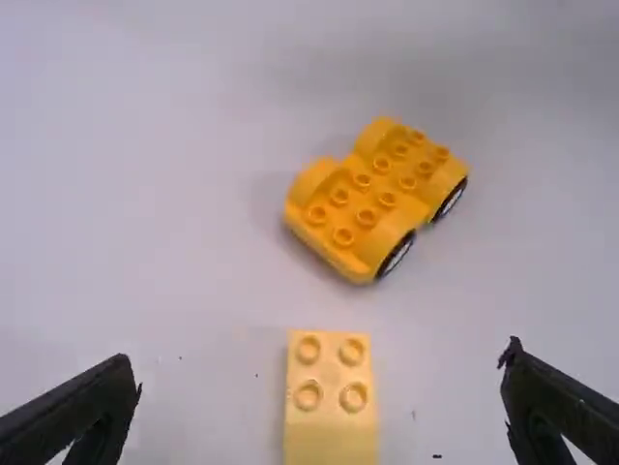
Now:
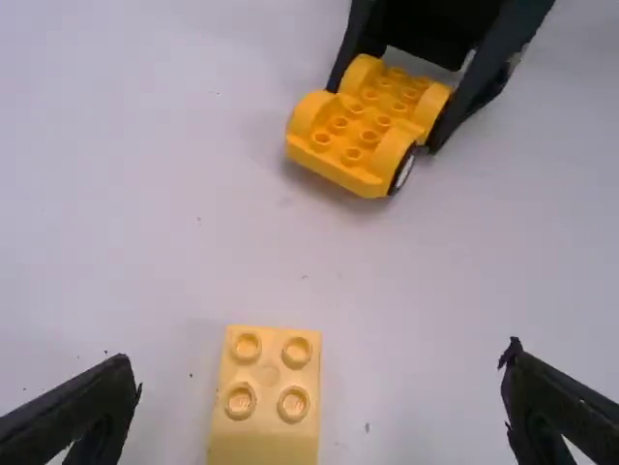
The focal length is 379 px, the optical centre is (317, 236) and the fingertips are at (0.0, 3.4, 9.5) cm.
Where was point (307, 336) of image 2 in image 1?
[359, 338]
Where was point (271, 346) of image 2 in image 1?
[329, 347]
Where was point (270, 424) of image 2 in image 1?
[335, 415]
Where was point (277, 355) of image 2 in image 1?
[335, 355]
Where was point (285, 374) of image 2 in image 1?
[344, 372]
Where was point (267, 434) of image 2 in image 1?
[334, 423]
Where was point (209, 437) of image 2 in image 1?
[284, 427]
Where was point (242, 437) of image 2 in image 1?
[313, 426]
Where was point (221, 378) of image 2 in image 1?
[291, 376]
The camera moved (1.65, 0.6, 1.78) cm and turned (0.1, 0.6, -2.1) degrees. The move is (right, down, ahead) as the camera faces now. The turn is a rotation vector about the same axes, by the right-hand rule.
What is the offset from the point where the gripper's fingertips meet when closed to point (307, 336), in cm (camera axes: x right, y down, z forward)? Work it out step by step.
Same point in image 1: (359, 338)
Lens distortion: small
Without the rotation = (359, 338) rotated by (-0.1, -0.6, 2.1) degrees = (351, 340)
Shift in x = 351 − 307 = 44 px
Pixels from centre = 351 − 317 = 34 px
Depth = (focal length × move right − pixels from centre × move ahead) / shift = (379 × 1.65 − 34 × 1.78) / 44 = (625.35 − 60.52) / 44 = 564.83 / 44 = 12.8 cm
Right of the camera = (x − centre x) × depth / focal length = (307 − 317) × 12.8 / 379 = -0.3 cm
Down from the camera = (y − centre y) × depth / focal length = (336 − 236) × 12.8 / 379 = 3.4 cm
From the fingertips = (right, down, depth) − fingertips = (-0.3, 3.4, 12.8) − (0.0, 3.4, 9.5) = (-0.3, 0.0, 3.3) cm
Would the fingertips close on that exact spot? no
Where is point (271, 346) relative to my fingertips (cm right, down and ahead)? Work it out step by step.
Same point in image 1: (329, 347)
Lens distortion: small
Without the rotation = (329, 347) rotated by (-0.1, -0.6, 2.1) degrees = (321, 348)
Shift in x = 321 − 271 = 50 px
Pixels from centre = 321 − 317 = 4 px
Depth = (focal length × move right − pixels from centre × move ahead) / shift = (379 × 1.65 − 4 × 1.78) / 50 = (625.35 − 7.12) / 50 = 618.23 / 50 = 12.4 cm
Right of the camera = (x − centre x) × depth / focal length = (271 − 317) × 12.4 / 379 = -1.5 cm
Down from the camera = (y − centre y) × depth / focal length = (346 − 236) × 12.4 / 379 = 3.6 cm
From the fingertips = (right, down, depth) − fingertips = (-1.5, 3.6, 12.4) − (0.0, 3.4, 9.5) = (-1.5, 0.2, 2.9) cm
Would the fingertips close on that exact spot? no
